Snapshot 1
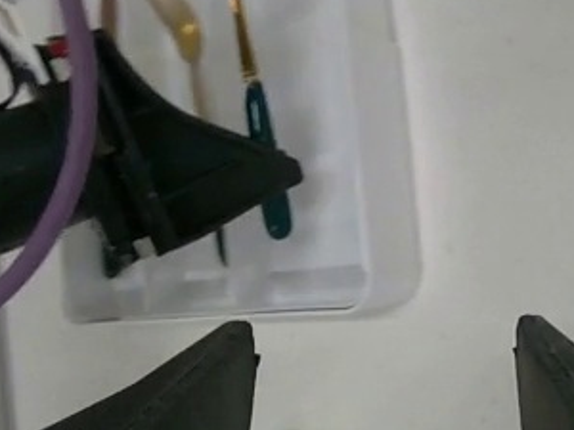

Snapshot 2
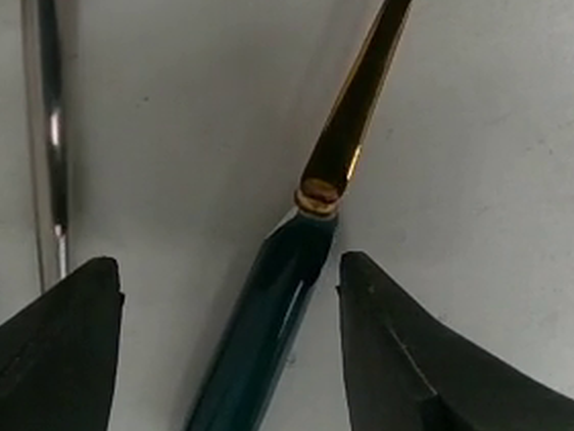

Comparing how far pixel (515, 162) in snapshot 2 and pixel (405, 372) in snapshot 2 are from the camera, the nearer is pixel (405, 372) in snapshot 2.
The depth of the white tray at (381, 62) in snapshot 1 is 380 mm.
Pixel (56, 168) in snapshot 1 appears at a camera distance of 327 mm.
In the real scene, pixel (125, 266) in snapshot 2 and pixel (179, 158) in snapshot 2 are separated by 28 mm, point to point.
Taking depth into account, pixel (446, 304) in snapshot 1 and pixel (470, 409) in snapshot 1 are 53 mm apart.
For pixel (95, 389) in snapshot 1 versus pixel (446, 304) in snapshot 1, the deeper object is pixel (95, 389) in snapshot 1.
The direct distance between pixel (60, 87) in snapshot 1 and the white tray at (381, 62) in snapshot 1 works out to 151 mm.
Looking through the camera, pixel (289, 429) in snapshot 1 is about 448 mm away.
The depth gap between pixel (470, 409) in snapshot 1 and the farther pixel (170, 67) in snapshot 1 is 154 mm.
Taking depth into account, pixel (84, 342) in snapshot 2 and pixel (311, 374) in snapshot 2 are 68 mm apart.
